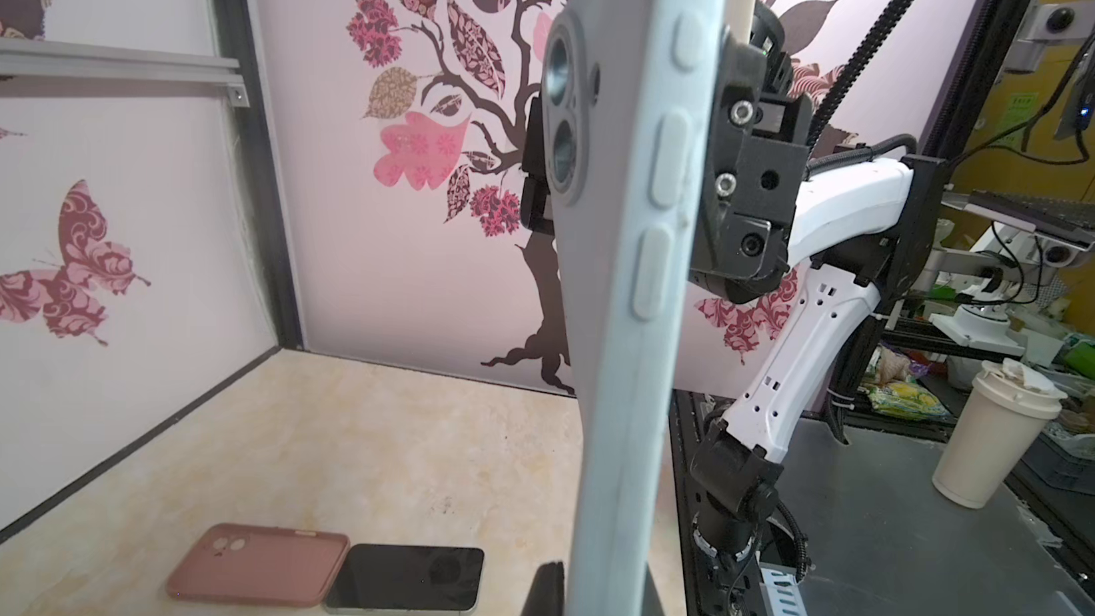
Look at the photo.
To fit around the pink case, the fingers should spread 7.9 centimetres.
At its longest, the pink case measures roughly 15.5 centimetres.
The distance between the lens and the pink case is 46.2 centimetres.
